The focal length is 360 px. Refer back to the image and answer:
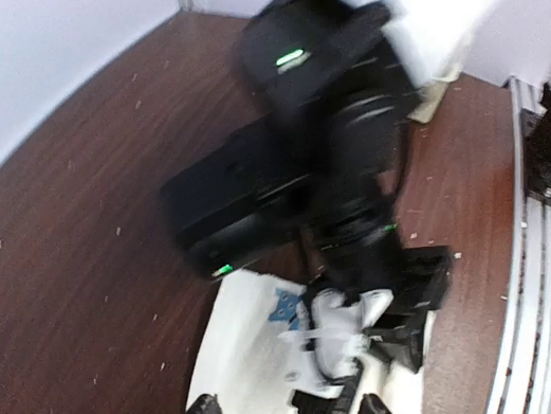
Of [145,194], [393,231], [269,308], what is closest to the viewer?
[393,231]

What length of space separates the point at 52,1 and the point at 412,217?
0.637m

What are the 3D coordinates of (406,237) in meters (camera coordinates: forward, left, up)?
(0.353, -0.137, -0.031)

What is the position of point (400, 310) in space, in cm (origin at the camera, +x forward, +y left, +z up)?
(19.8, -7.5, -6.2)

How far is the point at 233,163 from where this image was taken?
18.5cm

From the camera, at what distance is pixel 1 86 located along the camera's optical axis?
0.428 m

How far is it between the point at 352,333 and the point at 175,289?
19.5cm

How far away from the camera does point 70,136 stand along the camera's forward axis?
460 millimetres

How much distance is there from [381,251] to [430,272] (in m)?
0.041

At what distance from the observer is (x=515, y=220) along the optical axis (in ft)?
1.188

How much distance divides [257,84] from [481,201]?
347 mm

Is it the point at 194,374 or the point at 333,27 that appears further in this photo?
the point at 194,374

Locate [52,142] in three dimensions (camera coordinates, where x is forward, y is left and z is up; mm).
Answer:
(456, 333, 100)

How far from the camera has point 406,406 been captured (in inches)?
9.91

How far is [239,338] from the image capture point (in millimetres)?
291

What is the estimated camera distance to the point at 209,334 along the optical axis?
291mm

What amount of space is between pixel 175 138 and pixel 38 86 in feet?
0.997

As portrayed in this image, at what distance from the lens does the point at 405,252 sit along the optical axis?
22.2cm

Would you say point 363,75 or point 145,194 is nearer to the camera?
point 363,75

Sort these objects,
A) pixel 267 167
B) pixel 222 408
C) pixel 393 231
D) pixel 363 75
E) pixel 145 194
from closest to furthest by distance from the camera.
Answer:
pixel 363 75, pixel 267 167, pixel 393 231, pixel 222 408, pixel 145 194

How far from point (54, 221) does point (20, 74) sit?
0.290 meters

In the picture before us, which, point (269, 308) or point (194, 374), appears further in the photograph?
point (269, 308)

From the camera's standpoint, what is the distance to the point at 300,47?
0.443ft
